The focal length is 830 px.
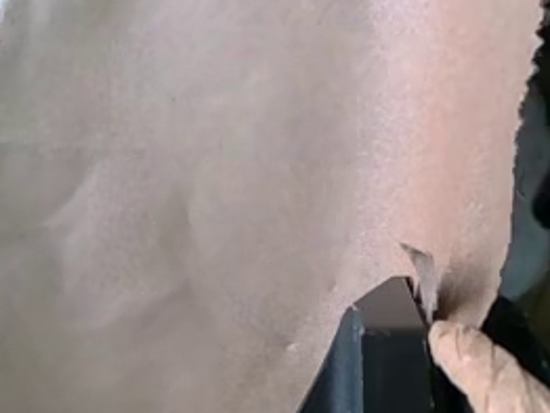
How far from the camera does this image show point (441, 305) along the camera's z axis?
0.259 ft

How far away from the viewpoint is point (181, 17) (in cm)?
12.8

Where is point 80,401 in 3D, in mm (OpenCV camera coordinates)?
(-26, 27, 115)

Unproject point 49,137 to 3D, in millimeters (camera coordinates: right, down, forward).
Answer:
(-33, -10, 126)

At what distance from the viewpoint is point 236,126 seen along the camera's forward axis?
0.396 ft

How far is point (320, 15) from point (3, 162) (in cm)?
5.0

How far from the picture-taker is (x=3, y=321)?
0.118 meters

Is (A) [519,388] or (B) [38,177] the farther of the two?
(B) [38,177]

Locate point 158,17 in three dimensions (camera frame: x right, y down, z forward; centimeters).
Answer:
(-1.7, -2.8, 12.9)

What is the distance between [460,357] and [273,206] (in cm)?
5.2

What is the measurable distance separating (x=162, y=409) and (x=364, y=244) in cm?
3.5

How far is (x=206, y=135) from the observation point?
0.401 ft

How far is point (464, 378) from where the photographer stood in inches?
2.61

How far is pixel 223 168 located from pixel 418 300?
4.6 centimetres

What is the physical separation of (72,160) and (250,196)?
1.08 inches

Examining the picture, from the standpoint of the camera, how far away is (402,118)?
4.16 inches

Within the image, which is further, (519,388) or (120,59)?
(120,59)

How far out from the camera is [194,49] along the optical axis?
12.6 cm

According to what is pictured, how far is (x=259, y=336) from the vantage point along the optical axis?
11.1 centimetres
